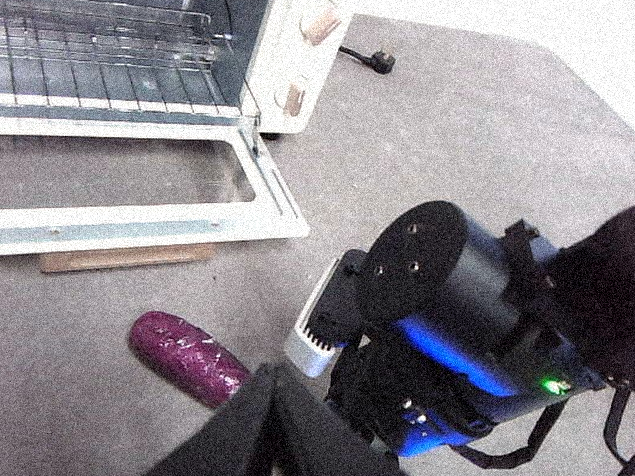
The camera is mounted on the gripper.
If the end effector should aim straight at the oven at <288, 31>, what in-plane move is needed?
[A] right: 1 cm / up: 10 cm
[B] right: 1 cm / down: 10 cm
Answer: A
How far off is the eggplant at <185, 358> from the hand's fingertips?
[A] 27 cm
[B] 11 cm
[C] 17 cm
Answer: A
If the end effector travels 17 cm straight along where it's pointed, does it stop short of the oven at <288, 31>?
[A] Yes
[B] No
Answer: A
